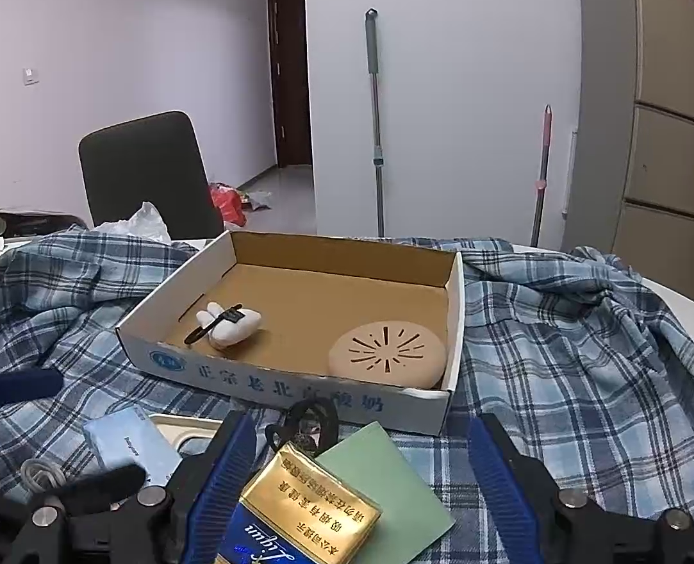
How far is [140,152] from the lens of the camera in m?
0.951

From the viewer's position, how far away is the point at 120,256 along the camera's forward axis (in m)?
0.376

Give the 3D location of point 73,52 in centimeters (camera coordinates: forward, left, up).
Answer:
(139.4, 139.7, 121.5)

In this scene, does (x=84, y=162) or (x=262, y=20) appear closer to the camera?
(x=84, y=162)

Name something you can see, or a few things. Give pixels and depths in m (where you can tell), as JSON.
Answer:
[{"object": "blue plaid cloth", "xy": [585, 400], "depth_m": 0.234}, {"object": "dark chair", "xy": [147, 176], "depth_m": 0.993}, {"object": "black band", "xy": [231, 315]}, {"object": "green card", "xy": [390, 503]}, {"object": "open cardboard box", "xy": [294, 393], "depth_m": 0.231}, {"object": "gold fridge", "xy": [692, 98]}]

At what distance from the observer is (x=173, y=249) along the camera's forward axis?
15.91 inches

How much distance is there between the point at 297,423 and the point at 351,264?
0.205 meters

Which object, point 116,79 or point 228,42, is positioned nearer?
point 116,79

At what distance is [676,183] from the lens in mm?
710

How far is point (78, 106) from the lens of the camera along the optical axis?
60.71 inches

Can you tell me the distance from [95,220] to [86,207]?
3.229ft

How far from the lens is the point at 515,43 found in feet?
3.475

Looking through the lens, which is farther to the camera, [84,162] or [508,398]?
[84,162]

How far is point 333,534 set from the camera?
136mm

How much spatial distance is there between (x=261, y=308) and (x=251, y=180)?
12.014ft

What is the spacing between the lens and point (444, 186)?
135.6 centimetres

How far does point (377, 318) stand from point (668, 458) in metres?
0.256

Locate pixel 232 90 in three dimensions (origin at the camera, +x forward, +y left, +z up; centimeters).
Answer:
(308.5, 101.0, 170.8)
